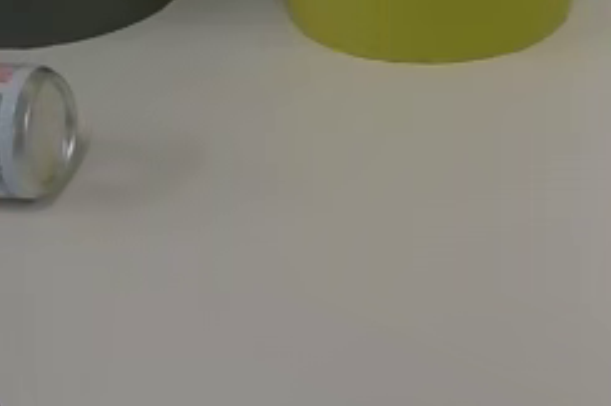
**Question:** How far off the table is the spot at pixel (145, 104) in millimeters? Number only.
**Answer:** 0

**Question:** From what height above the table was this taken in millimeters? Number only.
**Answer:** 222

